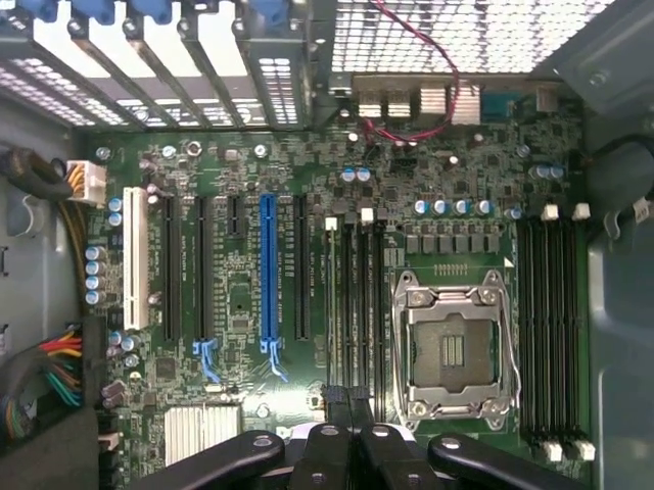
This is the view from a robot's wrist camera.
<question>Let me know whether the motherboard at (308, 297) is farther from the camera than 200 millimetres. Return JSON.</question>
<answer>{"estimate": true}</answer>
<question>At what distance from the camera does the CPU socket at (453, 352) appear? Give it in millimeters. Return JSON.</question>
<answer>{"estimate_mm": 257}</answer>
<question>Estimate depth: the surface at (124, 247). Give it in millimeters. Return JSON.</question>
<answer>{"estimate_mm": 242}</answer>
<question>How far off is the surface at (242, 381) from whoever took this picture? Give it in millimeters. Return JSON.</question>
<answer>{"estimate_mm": 256}</answer>
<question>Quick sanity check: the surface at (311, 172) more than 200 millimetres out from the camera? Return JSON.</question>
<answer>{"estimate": true}</answer>
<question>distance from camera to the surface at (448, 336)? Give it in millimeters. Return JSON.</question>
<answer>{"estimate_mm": 257}</answer>
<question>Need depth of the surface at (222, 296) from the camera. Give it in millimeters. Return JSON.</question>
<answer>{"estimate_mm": 257}</answer>
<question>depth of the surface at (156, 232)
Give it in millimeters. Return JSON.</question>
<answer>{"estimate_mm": 256}</answer>
